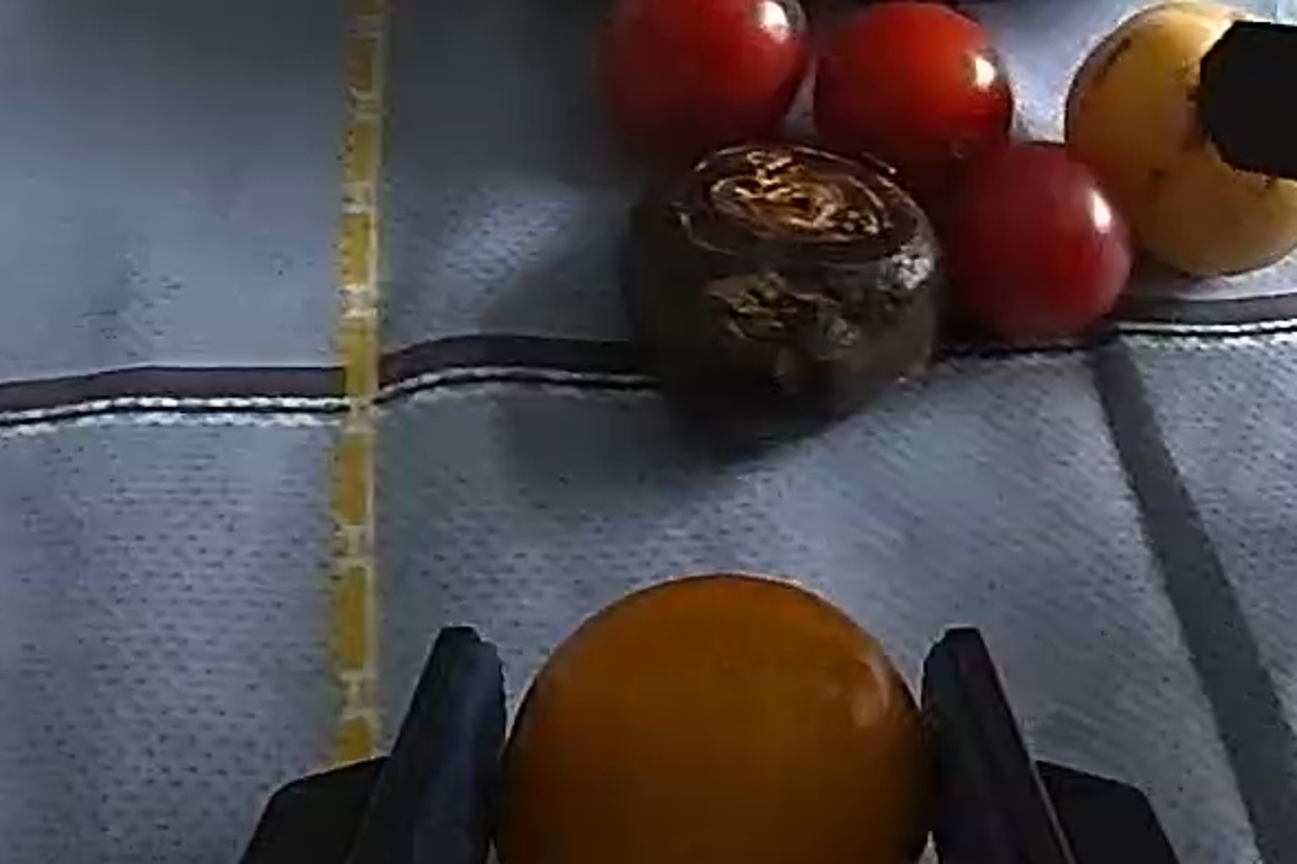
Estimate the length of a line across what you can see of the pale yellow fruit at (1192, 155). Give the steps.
Actual size ≈ 4.0 cm
Opposite edges: (1122, 27), (1254, 268)
Apparent size = √((1254 - 1122)² + (268 - 27)²) = 275 px
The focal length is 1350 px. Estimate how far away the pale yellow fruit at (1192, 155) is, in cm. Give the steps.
Depth = focal length · actual size / apparent size = 1350 · 4.0 / 275 = 19.6 cm
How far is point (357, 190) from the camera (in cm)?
20.3
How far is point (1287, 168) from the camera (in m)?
0.152
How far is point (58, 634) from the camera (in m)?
0.149
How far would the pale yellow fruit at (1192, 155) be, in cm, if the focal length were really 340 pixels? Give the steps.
Depth = focal length · actual size / apparent size = 340 · 4.0 / 275 = 4.9 cm
